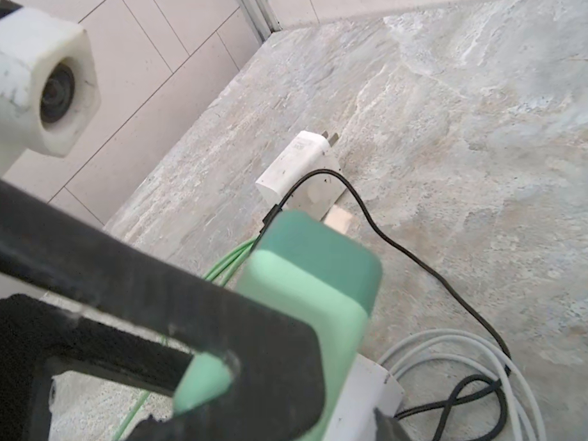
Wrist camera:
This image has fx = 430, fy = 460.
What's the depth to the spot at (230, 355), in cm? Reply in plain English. About 7.0 cm from the camera.
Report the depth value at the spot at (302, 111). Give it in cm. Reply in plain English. I'd estimate 46.2 cm.
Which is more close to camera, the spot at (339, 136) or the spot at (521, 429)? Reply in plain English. The spot at (521, 429), I think.
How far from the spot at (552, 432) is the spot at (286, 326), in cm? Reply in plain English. 18.6 cm or so.
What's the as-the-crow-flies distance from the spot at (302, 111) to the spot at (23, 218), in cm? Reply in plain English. Approximately 41.6 cm.
